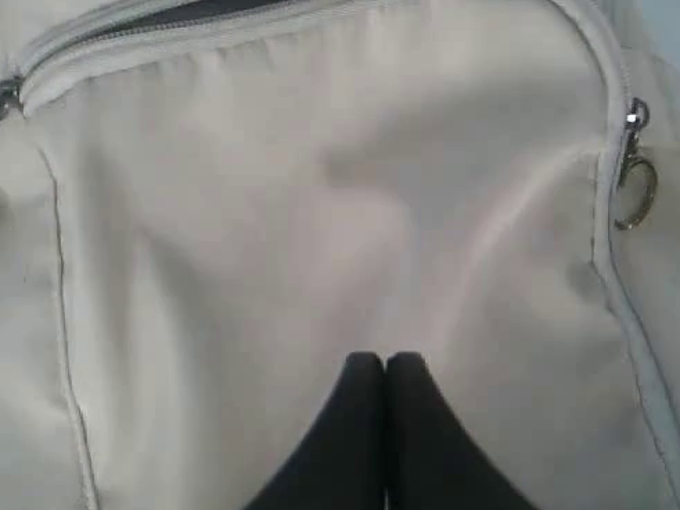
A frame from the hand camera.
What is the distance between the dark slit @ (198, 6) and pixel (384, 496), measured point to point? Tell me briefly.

Measured point to point, the dark slit @ (198, 6) and pixel (384, 496) are 18.5 centimetres apart.

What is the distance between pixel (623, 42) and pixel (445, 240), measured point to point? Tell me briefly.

Measured point to point, pixel (623, 42) and pixel (445, 240) are 11.0 centimetres apart.

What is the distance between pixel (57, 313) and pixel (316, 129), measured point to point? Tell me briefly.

Measured point to point, pixel (57, 313) and pixel (316, 129) are 10.8 centimetres apart.

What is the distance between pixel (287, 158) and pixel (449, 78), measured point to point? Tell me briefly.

Measured point to point, pixel (287, 158) and pixel (449, 78) are 6.4 centimetres apart.

